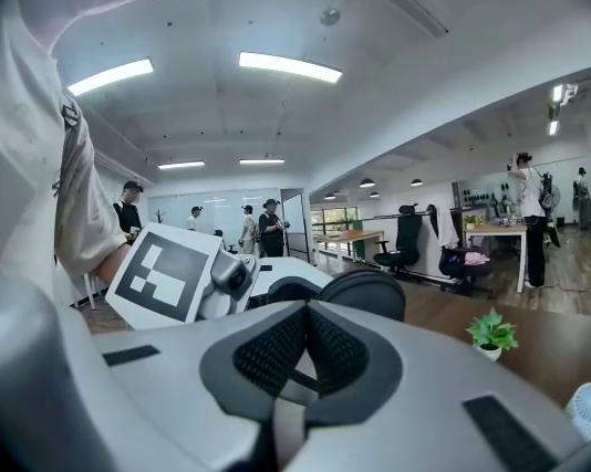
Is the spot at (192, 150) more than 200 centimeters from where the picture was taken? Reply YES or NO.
YES
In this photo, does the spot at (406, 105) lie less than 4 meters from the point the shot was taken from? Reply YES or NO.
YES
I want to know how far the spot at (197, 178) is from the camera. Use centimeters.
469 centimeters from the camera.
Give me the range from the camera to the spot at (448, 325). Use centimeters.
The spot at (448, 325) sits about 32 centimeters away.
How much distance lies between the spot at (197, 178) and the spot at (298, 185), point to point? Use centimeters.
About 329 centimeters apart.
